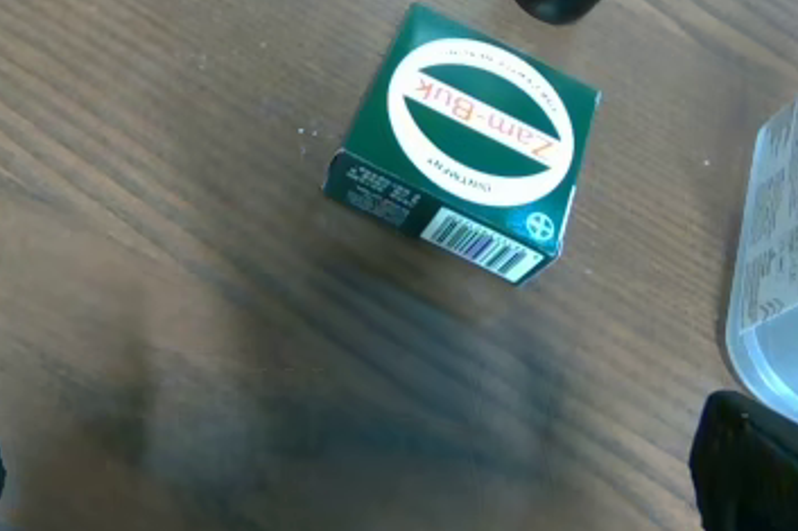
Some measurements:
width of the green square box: 0.063 m.
